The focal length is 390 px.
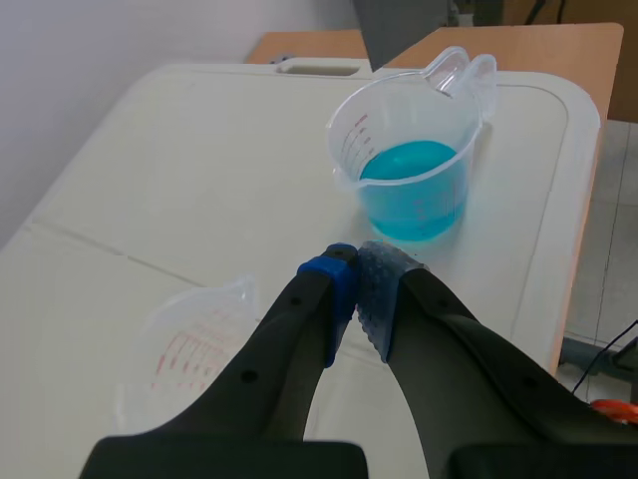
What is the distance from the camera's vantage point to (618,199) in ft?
3.98

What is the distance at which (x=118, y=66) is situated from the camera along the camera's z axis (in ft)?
2.08

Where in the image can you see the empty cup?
(194,344)

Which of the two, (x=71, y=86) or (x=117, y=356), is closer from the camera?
(x=117, y=356)

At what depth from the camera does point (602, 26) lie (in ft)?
2.06

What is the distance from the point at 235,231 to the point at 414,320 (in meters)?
0.29

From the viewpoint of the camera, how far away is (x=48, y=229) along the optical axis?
44.4 centimetres

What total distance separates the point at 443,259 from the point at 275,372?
0.766 ft

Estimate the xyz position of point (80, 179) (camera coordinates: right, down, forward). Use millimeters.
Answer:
(-293, -83, 471)

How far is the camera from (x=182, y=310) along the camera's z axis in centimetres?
22.1

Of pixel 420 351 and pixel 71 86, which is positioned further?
pixel 71 86

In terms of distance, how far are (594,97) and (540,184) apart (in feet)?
1.39

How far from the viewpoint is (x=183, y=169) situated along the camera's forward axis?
0.42 meters

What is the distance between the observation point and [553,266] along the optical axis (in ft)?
0.82

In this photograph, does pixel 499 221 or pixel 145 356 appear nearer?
pixel 145 356

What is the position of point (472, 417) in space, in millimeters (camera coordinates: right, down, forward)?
(25, 28, 65)

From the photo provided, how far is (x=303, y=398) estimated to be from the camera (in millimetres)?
79

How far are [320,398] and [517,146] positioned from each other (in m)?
0.24
